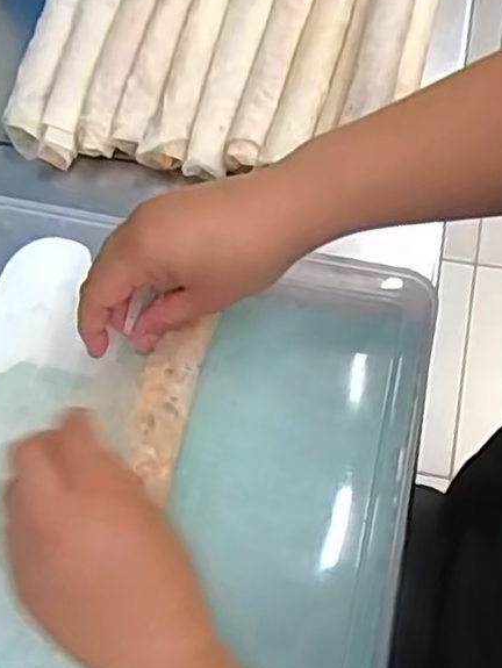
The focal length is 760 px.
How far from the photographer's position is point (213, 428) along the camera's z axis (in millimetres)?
439

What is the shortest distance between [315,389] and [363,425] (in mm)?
35

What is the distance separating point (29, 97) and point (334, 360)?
0.851ft

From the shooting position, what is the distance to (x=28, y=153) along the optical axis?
20.25 inches

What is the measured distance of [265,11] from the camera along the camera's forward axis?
0.52 m

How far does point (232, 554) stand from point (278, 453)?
0.06 metres

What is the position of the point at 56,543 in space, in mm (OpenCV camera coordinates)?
(-83, 90, 321)

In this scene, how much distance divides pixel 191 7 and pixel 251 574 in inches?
14.27

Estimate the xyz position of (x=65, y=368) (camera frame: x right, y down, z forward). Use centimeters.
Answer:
(-11.0, 2.2, 45.2)

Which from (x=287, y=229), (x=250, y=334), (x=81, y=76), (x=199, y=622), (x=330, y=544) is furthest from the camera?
(x=81, y=76)

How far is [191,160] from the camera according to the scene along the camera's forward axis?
0.48 meters

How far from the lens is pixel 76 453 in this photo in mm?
342

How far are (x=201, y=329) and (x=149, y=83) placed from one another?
0.577 feet

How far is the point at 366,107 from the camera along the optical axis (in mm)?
470

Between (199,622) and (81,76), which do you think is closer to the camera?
(199,622)

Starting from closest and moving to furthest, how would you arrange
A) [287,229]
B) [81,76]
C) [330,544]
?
[287,229], [330,544], [81,76]

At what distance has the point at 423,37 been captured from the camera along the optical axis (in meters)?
0.52

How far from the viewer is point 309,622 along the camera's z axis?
1.308ft

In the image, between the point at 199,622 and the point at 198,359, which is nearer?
the point at 199,622

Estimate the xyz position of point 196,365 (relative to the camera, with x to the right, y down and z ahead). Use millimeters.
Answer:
(-30, 19, 429)

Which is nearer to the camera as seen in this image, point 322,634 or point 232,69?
point 322,634

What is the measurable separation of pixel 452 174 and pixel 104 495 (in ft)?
0.69

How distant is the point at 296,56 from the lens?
503 mm
